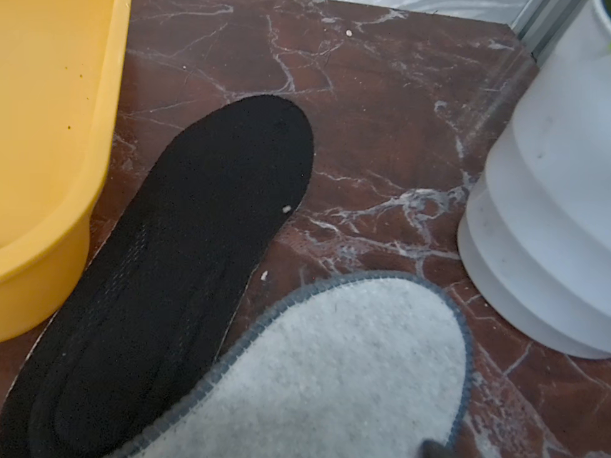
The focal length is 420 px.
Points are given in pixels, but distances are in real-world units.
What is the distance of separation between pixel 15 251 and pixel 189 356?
0.270ft

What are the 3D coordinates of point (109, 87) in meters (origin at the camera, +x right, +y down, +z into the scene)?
(-0.071, -0.048, 0.141)

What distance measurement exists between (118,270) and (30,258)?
0.070 metres

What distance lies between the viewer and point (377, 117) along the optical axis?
30.9 cm

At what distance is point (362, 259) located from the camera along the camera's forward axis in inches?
9.11

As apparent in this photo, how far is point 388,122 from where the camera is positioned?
31.0cm

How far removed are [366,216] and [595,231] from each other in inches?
3.78

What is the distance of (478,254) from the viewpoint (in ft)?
0.789

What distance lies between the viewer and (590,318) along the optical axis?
0.211m

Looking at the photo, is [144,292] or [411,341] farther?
[411,341]

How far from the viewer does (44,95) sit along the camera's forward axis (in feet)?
0.710

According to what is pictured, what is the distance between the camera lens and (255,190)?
8.67 inches

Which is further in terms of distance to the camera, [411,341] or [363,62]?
[363,62]

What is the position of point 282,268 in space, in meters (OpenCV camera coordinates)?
(-0.013, 0.018, 0.209)

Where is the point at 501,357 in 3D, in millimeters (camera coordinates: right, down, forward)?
(86, 55, 228)

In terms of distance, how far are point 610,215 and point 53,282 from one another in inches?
7.60

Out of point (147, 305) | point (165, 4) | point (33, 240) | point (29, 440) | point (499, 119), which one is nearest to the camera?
point (33, 240)

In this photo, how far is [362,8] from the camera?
15.77 inches

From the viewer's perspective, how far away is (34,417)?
0.430 feet

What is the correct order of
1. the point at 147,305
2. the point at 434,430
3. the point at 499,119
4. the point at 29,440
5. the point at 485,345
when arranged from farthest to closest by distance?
the point at 499,119, the point at 485,345, the point at 434,430, the point at 147,305, the point at 29,440

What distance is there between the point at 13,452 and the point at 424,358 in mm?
166

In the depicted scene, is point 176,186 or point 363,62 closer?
point 176,186

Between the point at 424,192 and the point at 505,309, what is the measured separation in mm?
74
